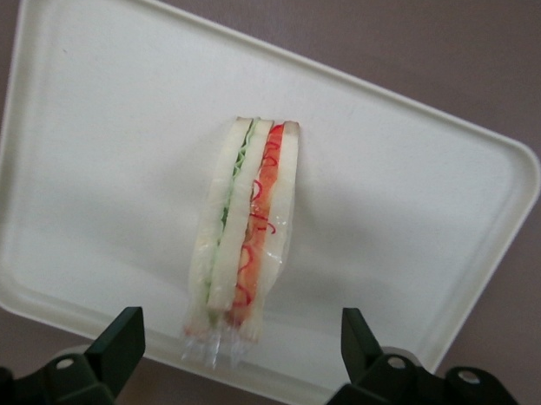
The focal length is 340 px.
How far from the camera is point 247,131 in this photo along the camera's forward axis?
9.49 inches

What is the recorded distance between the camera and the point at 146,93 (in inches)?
9.58

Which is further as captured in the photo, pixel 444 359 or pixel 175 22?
pixel 444 359

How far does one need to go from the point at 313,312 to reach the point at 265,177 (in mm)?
133

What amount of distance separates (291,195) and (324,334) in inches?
5.51

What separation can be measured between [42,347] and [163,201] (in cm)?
18.3

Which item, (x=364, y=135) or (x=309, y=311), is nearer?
(x=364, y=135)

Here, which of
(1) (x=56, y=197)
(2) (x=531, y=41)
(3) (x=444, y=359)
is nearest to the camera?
(2) (x=531, y=41)

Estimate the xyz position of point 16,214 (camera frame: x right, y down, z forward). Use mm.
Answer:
(-205, 10, 269)

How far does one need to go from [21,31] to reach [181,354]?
27.4 centimetres

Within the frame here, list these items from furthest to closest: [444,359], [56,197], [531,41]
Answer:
[444,359] → [56,197] → [531,41]

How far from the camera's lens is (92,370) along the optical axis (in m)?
0.11

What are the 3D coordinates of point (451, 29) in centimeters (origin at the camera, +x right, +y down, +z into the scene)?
(12.2, -11.7, 22.6)

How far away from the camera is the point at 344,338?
14.1 cm

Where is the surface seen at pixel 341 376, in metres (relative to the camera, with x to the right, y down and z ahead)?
(0.063, 0.154, 0.294)

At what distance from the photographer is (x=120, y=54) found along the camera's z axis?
237 mm

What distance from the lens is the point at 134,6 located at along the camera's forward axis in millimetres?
230

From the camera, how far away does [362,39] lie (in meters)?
0.23

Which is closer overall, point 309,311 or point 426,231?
point 426,231

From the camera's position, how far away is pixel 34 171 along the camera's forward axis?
0.26 metres

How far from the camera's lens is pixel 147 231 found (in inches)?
10.58

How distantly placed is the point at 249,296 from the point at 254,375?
0.16 metres

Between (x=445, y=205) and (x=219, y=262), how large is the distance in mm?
179
